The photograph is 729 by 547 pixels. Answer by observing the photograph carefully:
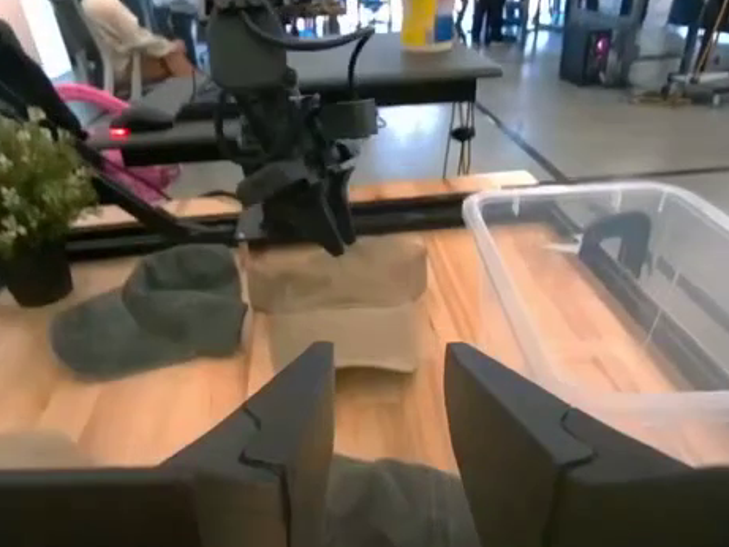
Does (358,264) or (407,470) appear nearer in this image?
(407,470)

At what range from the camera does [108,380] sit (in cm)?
47.9

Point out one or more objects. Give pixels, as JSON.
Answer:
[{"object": "clear plastic bin", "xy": [650, 305]}]

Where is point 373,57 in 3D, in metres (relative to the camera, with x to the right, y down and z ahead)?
(0.018, -0.434, 1.034)

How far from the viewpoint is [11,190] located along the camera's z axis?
1.583ft

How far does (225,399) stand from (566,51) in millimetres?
5143

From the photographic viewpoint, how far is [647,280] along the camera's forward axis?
478mm

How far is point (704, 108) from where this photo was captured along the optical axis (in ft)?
13.173

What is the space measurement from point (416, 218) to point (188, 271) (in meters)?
0.310

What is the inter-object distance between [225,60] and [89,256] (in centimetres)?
43.0

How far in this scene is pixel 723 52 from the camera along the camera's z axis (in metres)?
4.539

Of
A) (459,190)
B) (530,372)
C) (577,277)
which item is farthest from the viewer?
(459,190)

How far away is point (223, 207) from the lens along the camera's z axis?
792mm

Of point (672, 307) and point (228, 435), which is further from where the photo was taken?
point (672, 307)

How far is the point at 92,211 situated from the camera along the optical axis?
21.92 inches

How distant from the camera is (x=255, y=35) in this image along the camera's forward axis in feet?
1.220

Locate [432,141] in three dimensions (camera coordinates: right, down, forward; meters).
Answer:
(0.462, -0.904, 3.541)

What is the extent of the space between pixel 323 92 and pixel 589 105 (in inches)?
157.39
